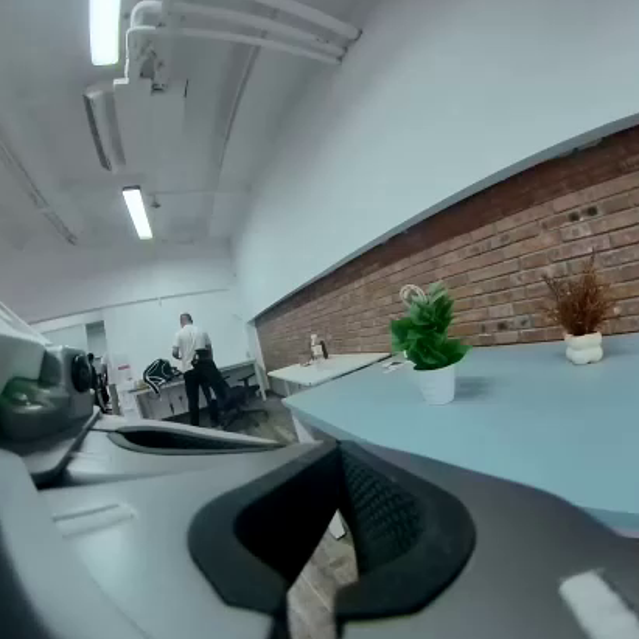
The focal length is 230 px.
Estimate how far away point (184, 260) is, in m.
3.542
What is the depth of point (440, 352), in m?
0.508
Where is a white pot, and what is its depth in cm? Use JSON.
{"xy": [437, 383], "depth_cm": 52.0}
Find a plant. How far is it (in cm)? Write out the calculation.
Position in the image: (420, 333)
Endpoints: (392, 338), (451, 317)
Size in the image = sqrt((451 - 392)**2 + (338 - 317)**2) = 63 px
Actual size ~ 14.8 cm
Distance = focal length * actual size / size in the image = 230 * 14.8 / 63 = 54.0 cm
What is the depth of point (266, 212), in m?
2.377
